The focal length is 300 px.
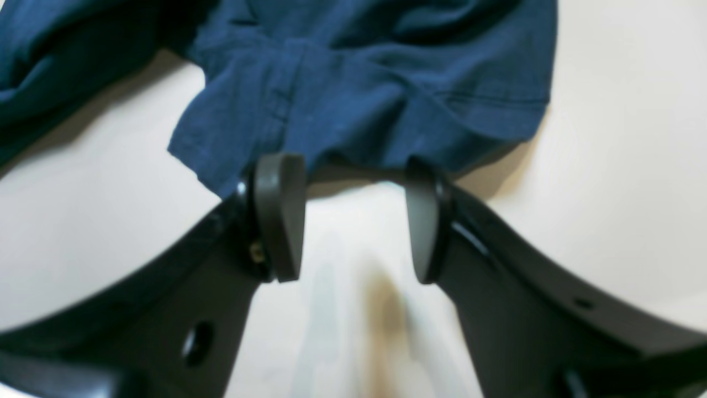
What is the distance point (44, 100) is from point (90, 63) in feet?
0.135

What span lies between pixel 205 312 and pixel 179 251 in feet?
0.049

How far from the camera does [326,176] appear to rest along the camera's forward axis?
0.181m

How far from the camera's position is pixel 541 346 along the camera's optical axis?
56 mm

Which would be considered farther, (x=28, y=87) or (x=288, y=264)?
(x=28, y=87)

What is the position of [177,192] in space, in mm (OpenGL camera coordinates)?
(-112, 4, -190)

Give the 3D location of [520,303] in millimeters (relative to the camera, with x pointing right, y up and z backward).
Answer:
(33, -21, -60)

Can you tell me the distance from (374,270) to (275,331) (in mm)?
65

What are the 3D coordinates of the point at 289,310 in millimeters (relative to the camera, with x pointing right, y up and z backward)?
(-36, -62, -170)

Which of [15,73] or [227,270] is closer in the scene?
[227,270]

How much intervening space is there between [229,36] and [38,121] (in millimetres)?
152

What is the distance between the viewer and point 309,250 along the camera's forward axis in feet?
0.573

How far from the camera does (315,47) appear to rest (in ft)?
0.588

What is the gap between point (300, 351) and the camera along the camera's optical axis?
165 millimetres

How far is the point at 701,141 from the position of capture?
0.163m

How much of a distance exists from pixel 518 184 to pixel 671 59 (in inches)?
4.66

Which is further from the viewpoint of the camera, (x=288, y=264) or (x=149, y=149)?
(x=149, y=149)

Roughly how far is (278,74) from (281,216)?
12.4cm

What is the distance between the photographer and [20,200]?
0.656 feet

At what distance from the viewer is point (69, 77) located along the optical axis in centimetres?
20.1

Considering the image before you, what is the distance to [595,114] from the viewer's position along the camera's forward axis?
172 millimetres
